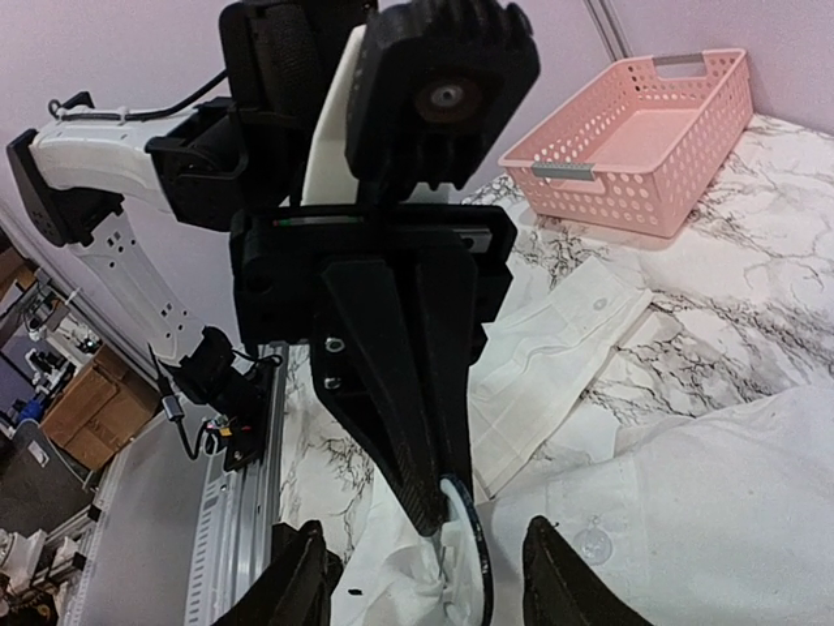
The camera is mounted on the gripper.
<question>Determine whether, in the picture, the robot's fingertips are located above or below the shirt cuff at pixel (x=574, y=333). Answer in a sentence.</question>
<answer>In the picture, the robot's fingertips are below the shirt cuff at pixel (x=574, y=333).</answer>
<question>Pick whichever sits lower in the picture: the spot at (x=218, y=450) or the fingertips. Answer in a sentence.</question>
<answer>The fingertips are lower in the picture.</answer>
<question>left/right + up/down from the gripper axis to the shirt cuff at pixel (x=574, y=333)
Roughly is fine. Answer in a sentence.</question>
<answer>It's 13 cm right and 7 cm down.</answer>
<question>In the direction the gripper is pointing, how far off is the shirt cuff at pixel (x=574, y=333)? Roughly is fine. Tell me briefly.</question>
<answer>Approximately 24 cm.</answer>
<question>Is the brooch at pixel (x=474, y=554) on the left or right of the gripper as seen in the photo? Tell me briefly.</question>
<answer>Hmm, right.</answer>
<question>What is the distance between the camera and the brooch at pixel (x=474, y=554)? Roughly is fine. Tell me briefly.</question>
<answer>Somewhere near 9 cm.</answer>
